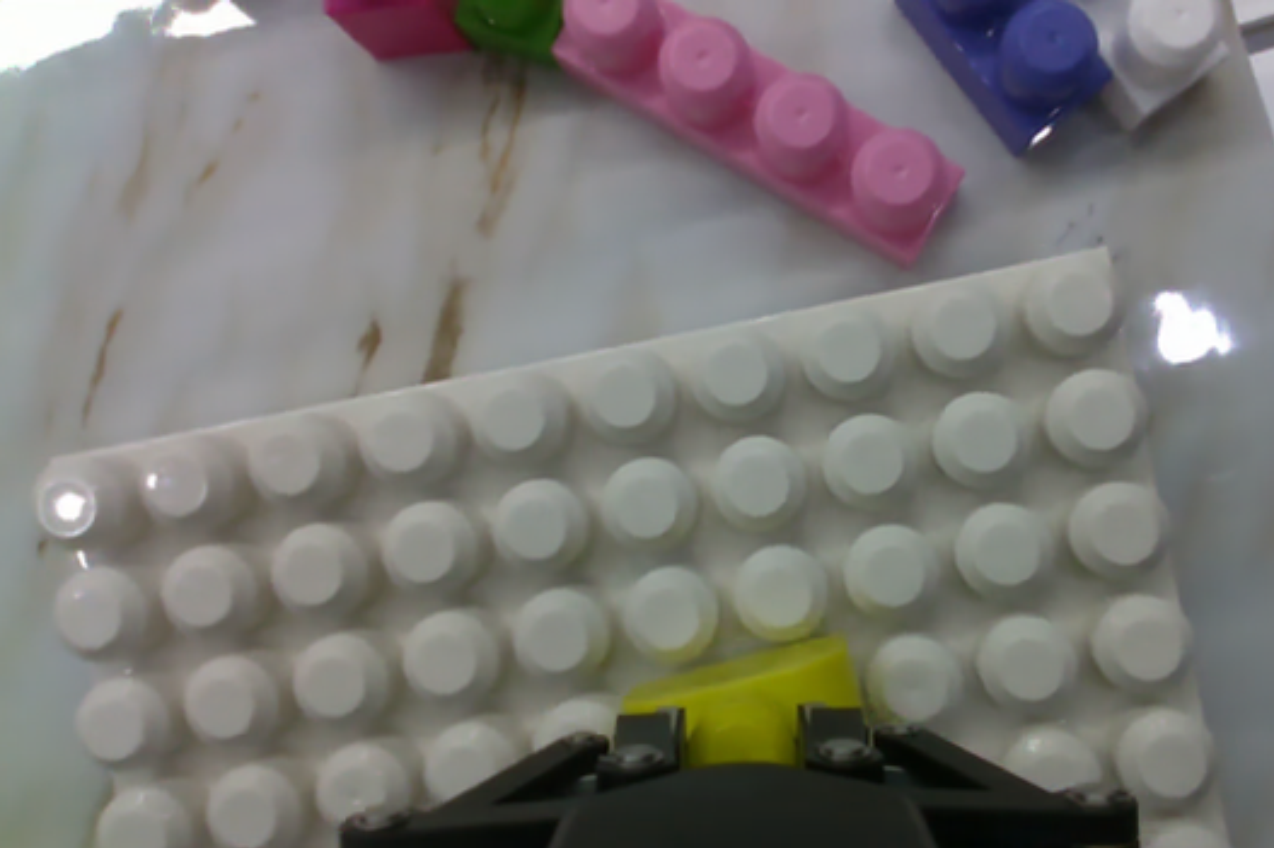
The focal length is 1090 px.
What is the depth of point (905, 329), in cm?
31.0
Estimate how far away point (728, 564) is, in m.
0.309
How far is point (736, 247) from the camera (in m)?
0.345
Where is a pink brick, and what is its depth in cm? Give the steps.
Pixel: (861, 170)
Edges: (724, 160), (780, 64)
Apparent size = √((780 - 724)² + (160 - 64)²) = 111 px
Actual size ≈ 3.2 cm
Distance = focal length · actual size / apparent size = 1090 · 3.2 / 111 = 31.4 cm
